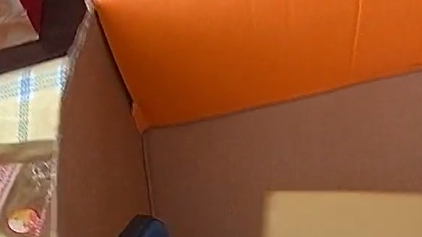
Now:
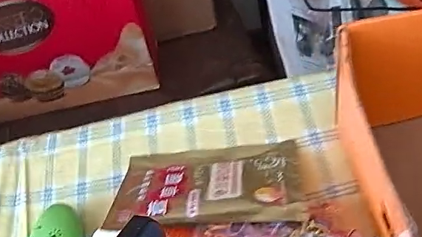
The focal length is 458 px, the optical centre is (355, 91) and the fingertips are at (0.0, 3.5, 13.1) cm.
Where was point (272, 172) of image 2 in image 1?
[44, 185]
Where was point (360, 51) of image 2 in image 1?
[121, 26]
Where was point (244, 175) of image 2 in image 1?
[12, 188]
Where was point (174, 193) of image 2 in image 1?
out of view
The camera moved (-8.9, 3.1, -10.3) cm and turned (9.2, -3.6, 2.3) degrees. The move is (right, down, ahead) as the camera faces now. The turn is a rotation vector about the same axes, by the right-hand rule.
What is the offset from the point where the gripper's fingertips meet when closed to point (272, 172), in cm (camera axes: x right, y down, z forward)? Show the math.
Same point in image 1: (44, 185)
Lens distortion: too large to triangulate
Depth by eye ~ 29.1 cm
Right of the camera ~ -5.4 cm
Down from the camera ~ 5.3 cm
Offset = (right, down, depth) - fingertips = (-5.4, 5.3, 29.1) - (0.0, 3.5, 13.1) = (-5.4, 1.8, 16.0) cm
Between the fingers? no
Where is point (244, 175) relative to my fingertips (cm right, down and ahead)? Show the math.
Same point in image 1: (12, 188)
Lens distortion: too large to triangulate
Depth by eye ~ 28.5 cm
Right of the camera ~ -7.2 cm
Down from the camera ~ 5.4 cm
Offset = (right, down, depth) - fingertips = (-7.2, 5.4, 28.5) - (0.0, 3.5, 13.1) = (-7.2, 1.9, 15.4) cm
Between the fingers? no
